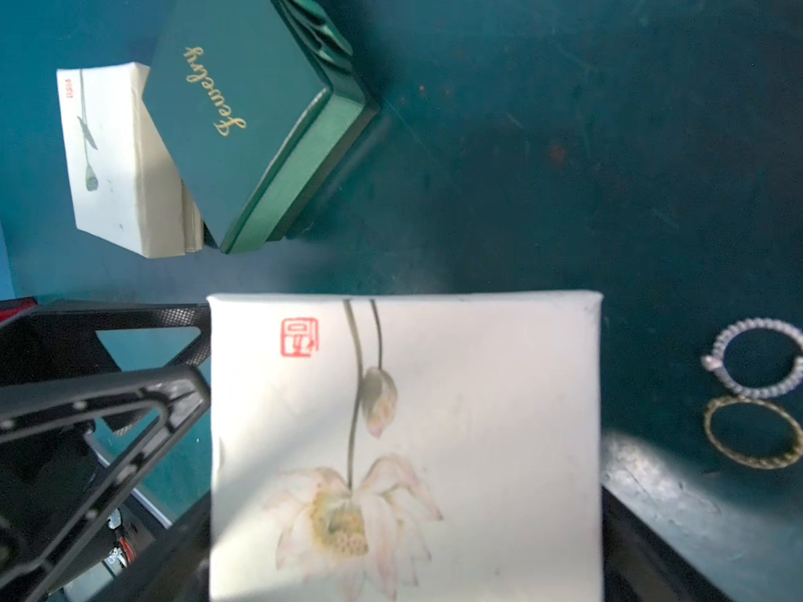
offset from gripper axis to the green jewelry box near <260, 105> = 54 mm left, 92 mm up
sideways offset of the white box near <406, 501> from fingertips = 3 mm left
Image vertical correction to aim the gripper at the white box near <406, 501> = up
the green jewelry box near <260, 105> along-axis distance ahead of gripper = 83 mm
